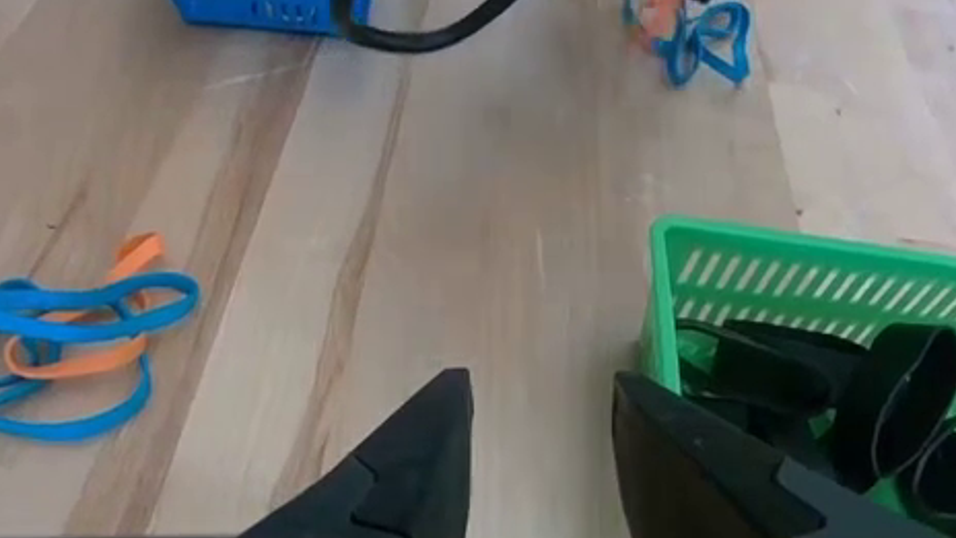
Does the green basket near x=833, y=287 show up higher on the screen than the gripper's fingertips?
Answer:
Yes.
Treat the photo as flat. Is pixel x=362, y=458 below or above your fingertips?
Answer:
Below.
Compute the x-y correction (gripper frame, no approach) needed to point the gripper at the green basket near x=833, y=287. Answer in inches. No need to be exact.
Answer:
Right by 4 in, then down by 1 in.
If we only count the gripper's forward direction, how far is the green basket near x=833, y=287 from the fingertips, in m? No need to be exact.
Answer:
0.12 m.
